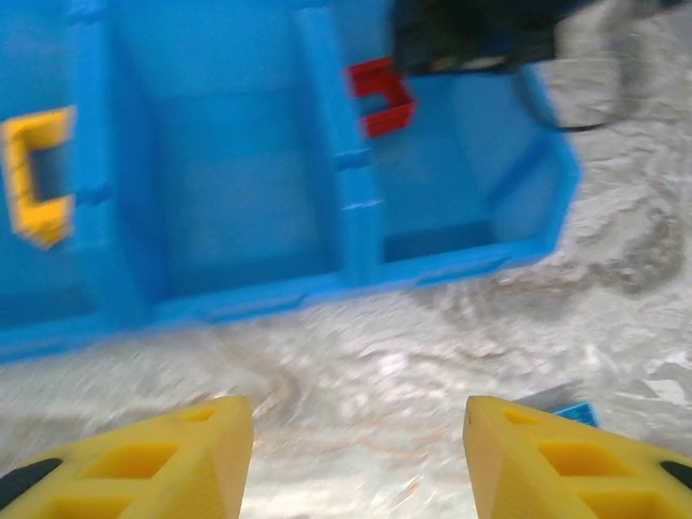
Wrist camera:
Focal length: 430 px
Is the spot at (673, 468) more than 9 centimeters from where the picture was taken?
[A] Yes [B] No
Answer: B
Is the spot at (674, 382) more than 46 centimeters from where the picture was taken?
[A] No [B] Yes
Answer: A
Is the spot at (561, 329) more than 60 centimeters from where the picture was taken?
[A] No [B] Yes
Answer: A
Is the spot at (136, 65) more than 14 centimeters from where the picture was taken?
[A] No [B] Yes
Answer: B
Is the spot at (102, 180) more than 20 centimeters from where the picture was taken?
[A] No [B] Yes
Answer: B
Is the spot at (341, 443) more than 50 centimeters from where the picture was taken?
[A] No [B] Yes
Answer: A
